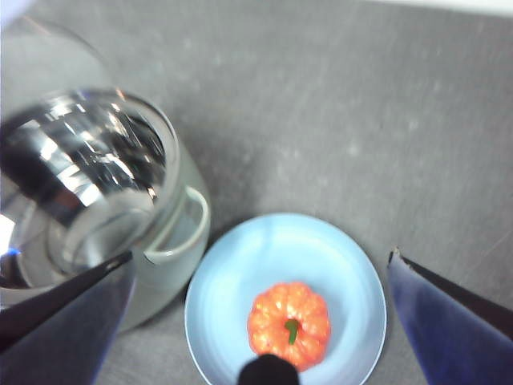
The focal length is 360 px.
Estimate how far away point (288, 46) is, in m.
0.61
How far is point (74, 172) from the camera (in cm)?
42.6
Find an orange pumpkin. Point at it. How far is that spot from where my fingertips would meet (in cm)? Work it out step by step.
Where the fingertips would meet: pixel (262, 261), depth: about 13.4 cm
Orange pumpkin: pixel (289, 328), depth: about 31.4 cm
Ahead = object depth - fingertip depth = 31.4 - 13.4 = 18.0 cm
Right of the fingertips: about 2.3 cm
Down from the fingertips: about 9.3 cm
Total distance = sqrt(ahead^2 + right^2 + down^2) = sqrt(18.0^2 + 2.3^2 + 9.3^2) = 20.4 cm
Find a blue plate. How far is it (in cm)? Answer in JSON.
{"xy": [273, 249], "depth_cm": 41.6}
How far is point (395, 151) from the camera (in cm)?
46.9
